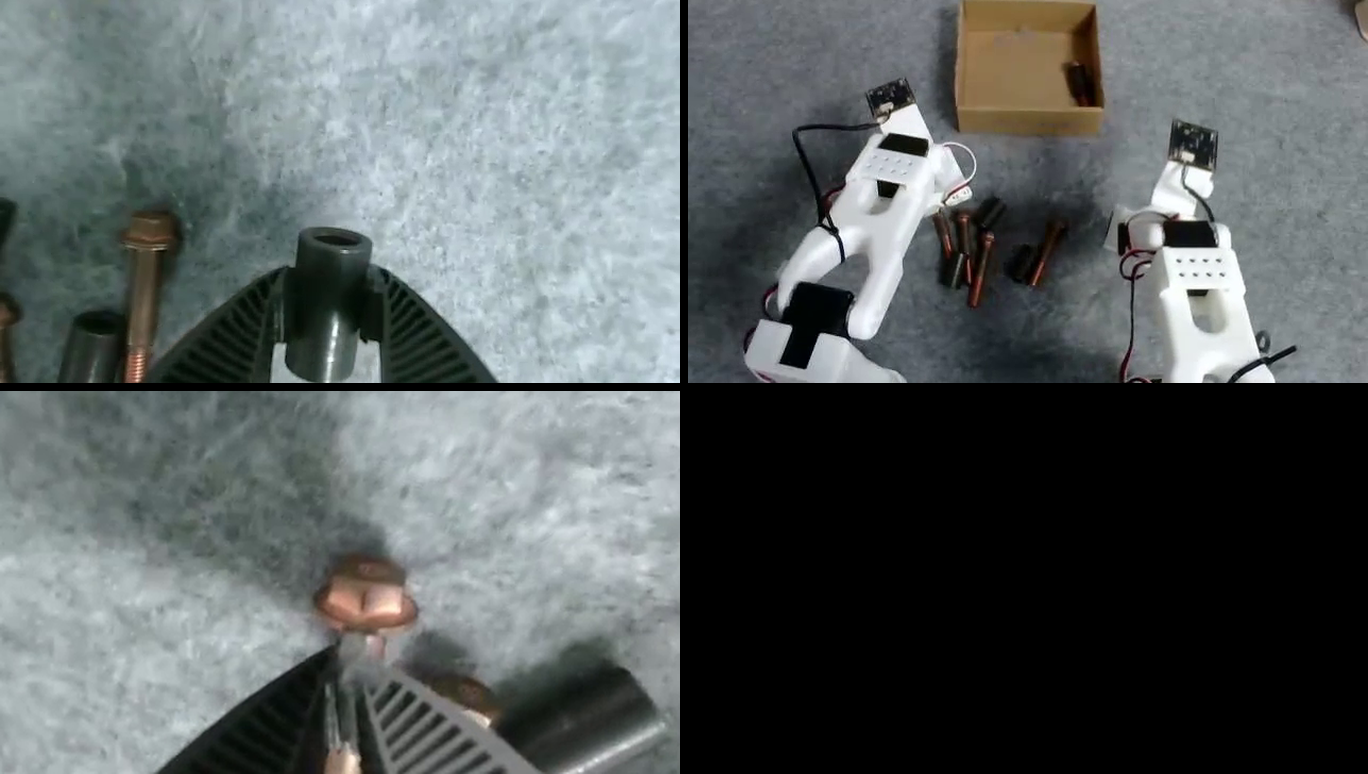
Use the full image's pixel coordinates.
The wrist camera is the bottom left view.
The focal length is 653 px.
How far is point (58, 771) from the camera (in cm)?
14.0
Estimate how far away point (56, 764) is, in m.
0.140
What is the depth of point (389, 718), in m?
0.107
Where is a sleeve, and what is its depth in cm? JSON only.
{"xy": [586, 722], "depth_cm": 13.4}
